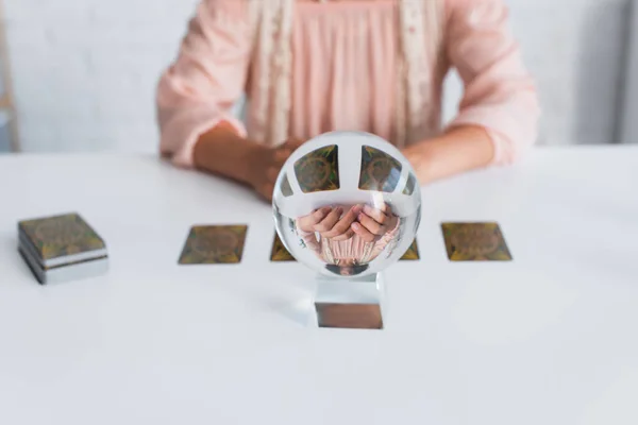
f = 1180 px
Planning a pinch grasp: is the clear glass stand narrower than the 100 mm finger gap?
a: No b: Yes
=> b: Yes
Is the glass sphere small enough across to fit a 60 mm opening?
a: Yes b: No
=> b: No
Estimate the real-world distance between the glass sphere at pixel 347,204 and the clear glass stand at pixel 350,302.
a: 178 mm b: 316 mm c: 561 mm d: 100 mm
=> d: 100 mm
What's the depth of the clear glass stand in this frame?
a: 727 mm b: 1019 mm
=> b: 1019 mm
